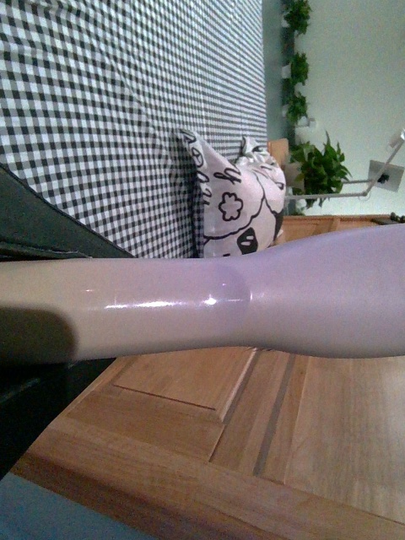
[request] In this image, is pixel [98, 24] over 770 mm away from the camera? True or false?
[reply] false
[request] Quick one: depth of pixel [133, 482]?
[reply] about 369 mm
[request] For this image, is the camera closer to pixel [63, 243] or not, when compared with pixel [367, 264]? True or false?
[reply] true
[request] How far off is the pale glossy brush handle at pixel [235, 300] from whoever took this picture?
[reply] about 81 mm
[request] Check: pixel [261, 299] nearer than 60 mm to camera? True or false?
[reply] false
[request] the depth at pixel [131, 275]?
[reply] about 74 mm
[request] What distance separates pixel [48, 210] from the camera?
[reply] about 66 mm
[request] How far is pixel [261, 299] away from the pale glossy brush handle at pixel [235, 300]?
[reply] about 7 mm
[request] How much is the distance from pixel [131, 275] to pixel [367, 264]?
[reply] about 65 mm
